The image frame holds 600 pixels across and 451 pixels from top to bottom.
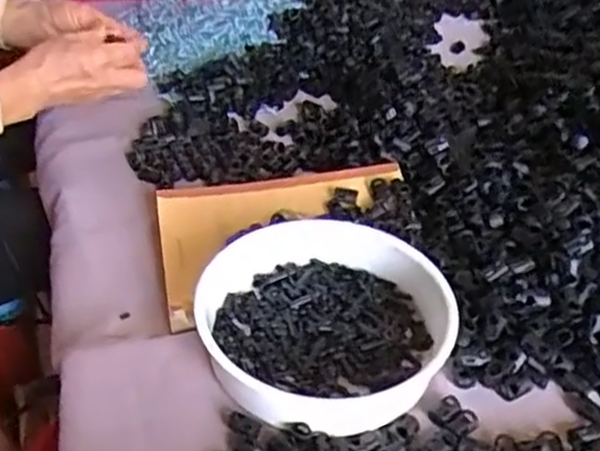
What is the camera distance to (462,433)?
424mm

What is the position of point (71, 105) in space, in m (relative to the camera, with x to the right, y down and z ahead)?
(-0.222, -0.116, 0.678)

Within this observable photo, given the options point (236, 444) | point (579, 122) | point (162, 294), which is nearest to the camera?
point (236, 444)

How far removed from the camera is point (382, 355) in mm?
460

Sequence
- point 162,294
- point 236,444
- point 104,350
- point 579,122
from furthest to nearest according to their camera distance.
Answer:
point 579,122 → point 162,294 → point 104,350 → point 236,444

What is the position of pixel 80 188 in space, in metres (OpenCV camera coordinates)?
(-0.199, -0.033, 0.627)

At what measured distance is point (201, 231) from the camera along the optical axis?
1.841ft

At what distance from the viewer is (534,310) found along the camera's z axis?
0.49 meters

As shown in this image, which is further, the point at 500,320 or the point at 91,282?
the point at 91,282

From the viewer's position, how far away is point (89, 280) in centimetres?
54.0

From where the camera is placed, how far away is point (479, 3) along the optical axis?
89.9cm

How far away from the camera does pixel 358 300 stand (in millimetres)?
499

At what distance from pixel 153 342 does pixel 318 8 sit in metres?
0.45

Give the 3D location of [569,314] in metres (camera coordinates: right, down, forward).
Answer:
(0.179, 0.061, 0.485)

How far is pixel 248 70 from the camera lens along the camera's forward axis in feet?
2.40

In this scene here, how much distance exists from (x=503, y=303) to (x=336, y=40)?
377 millimetres

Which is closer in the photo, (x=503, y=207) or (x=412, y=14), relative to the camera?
(x=503, y=207)

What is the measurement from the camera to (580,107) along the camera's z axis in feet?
2.12

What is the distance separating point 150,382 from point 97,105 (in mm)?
348

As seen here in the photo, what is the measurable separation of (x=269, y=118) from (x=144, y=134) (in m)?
0.12

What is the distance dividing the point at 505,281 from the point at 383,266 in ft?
0.28

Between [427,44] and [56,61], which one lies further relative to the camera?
[427,44]

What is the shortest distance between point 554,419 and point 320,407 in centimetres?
15.7
